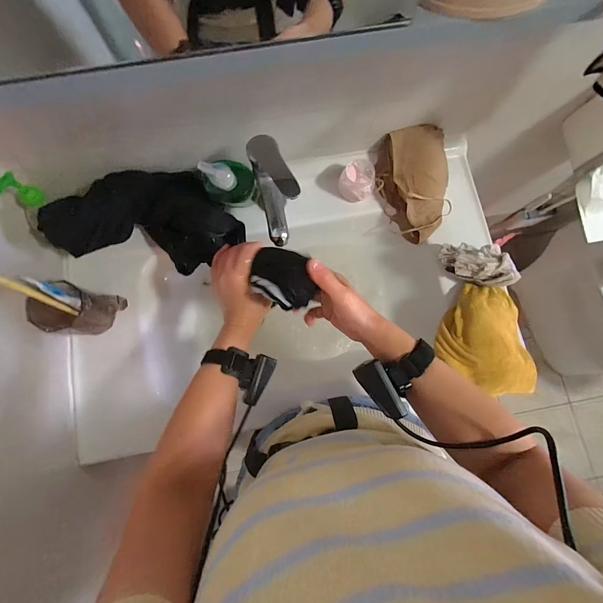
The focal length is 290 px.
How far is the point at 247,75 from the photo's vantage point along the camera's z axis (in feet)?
1.484

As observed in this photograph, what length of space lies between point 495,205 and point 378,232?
0.739 meters

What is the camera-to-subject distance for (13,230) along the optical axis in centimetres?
44.9

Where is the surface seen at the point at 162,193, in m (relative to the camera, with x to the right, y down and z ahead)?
(-0.234, -0.183, 0.495)

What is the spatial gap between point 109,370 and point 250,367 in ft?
1.138

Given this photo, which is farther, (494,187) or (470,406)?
(494,187)

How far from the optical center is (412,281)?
1.954 ft

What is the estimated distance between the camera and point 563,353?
1.215m

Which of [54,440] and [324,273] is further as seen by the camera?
[54,440]

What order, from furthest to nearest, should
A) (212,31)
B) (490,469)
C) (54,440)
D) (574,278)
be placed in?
(574,278) → (212,31) → (54,440) → (490,469)

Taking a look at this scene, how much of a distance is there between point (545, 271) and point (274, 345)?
3.801 ft

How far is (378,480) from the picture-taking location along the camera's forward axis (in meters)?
0.215

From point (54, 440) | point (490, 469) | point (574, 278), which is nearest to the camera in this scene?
point (490, 469)

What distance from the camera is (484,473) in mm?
308

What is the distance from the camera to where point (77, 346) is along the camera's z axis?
52.1 cm

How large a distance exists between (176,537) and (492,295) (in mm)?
554

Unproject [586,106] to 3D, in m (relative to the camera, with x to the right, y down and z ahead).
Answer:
(0.533, -0.365, 0.550)

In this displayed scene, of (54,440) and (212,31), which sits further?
(212,31)

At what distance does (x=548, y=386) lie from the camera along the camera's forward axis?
1.237 metres

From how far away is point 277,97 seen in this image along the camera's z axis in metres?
0.492

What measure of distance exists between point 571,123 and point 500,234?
531 millimetres

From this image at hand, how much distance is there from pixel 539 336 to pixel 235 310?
57.86 inches

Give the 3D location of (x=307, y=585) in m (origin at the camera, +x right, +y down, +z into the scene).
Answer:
(0.003, 0.160, 0.165)
